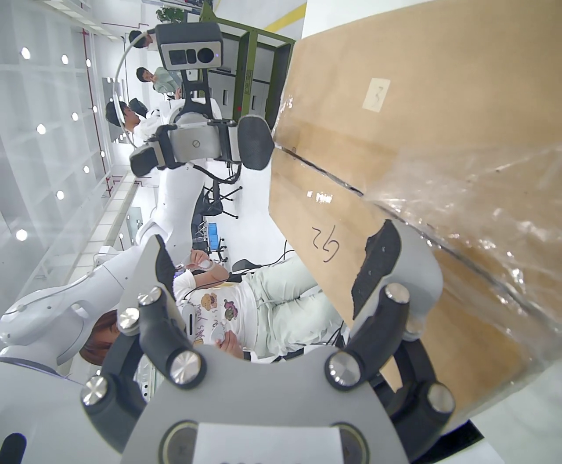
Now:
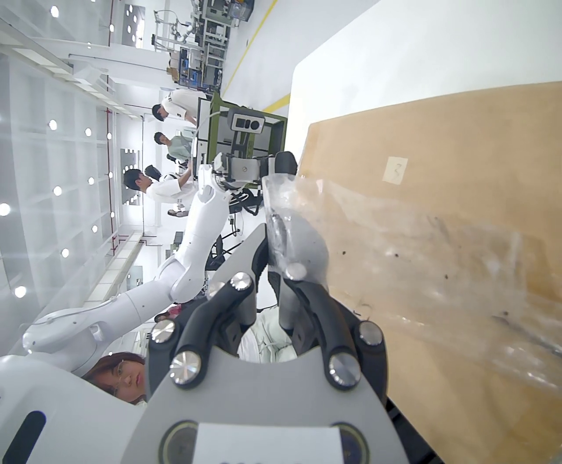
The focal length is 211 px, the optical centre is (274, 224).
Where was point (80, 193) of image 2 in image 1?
[65, 131]
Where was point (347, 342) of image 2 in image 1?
on the gripper
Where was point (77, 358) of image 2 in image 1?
[62, 342]
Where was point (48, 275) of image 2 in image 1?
[47, 218]
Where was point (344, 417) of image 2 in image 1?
on the gripper
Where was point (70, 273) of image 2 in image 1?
[68, 216]
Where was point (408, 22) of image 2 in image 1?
out of view
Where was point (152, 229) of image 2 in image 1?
hidden
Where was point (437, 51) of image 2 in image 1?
out of view
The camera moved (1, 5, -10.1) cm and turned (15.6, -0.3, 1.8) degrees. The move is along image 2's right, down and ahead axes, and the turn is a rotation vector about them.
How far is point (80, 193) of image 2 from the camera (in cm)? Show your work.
In image 1: (65, 131)
Lens distortion: too large to triangulate
Depth ≈ 504.3 cm
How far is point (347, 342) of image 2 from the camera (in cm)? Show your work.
In image 1: it moves with the camera, so can't triangulate
Depth ≈ 6.2 cm
